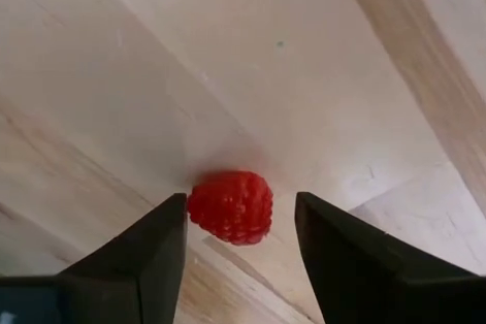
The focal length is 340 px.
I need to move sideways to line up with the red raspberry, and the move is 0.005 m to the left.
